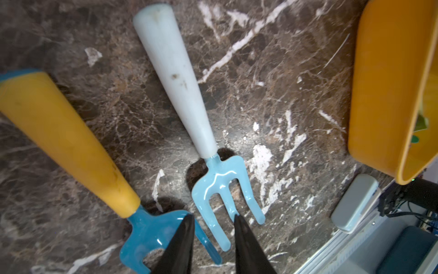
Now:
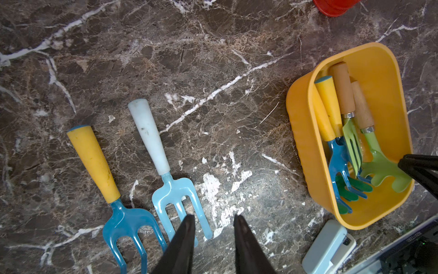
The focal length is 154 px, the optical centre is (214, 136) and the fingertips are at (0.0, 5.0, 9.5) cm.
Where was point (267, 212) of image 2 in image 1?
[312, 178]
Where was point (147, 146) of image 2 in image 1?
[181, 112]
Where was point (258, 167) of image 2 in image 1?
[313, 128]
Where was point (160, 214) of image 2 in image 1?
[201, 208]
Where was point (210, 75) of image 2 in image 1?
out of view
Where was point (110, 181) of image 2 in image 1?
[121, 182]
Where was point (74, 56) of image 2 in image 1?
out of view
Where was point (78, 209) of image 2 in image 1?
[64, 234]
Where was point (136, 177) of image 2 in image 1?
[159, 166]
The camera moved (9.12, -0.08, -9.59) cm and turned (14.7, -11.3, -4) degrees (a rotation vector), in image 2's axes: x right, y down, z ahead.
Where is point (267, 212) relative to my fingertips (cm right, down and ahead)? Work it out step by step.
Match in image 1: (312, 178)
Lens distortion: small
Without the rotation = (312, 178) rotated by (-14.7, 11.3, 4) degrees = (374, 248)
Shift in x = 374 - 267 = 107 px
Pixels from centre = 374 - 214 = 160 px
Depth = (focal length * move right - pixels from centre * move ahead) / shift = (154 * 9.12 - 160 * (-9.59)) / 107 = (1404.48 - (-1534.4)) / 107 = 2938.88 / 107 = 27.5 cm
Right of the camera ~ 9.5 cm
Down from the camera ~ 12.7 cm
From the fingertips = (right, down, depth) - fingertips = (9.5, 12.7, 27.5) - (0.0, 5.0, 9.5) = (9.5, 7.7, 18.0) cm
Would the fingertips close on that exact spot? no
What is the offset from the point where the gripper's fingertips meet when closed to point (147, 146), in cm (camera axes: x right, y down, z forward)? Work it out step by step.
Match in image 1: (181, 112)
Lens distortion: small
Without the rotation = (181, 112) rotated by (-14.7, 11.3, 4) degrees = (212, 151)
Shift in x = 212 - 147 = 65 px
Pixels from centre = 212 - 214 = -2 px
Depth = (focal length * move right - pixels from centre * move ahead) / shift = (154 * 9.12 - (-2) * (-9.59)) / 65 = (1404.48 - 19.18) / 65 = 1385.3 / 65 = 21.3 cm
Right of the camera = (x - centre x) * depth / focal length = (147 - 214) * 21.3 / 154 = -9.3 cm
Down from the camera = (y - centre y) * depth / focal length = (146 - 136) * 21.3 / 154 = 1.4 cm
From the fingertips = (right, down, depth) - fingertips = (-9.3, 1.4, 21.3) - (0.0, 5.0, 9.5) = (-9.3, -3.6, 11.8) cm
Would the fingertips close on that exact spot? no
